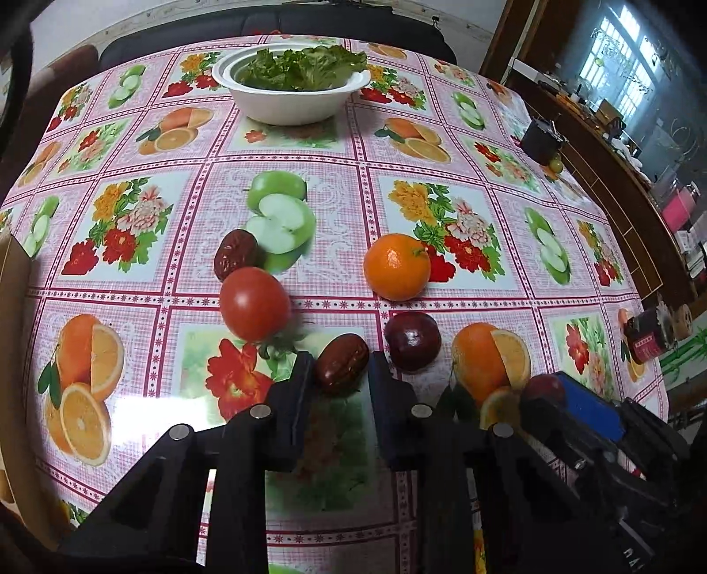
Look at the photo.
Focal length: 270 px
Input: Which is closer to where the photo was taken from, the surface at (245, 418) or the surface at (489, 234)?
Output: The surface at (245, 418)
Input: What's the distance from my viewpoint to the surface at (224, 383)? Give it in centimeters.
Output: 11.6 cm
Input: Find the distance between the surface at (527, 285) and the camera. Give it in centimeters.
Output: 17.4 cm
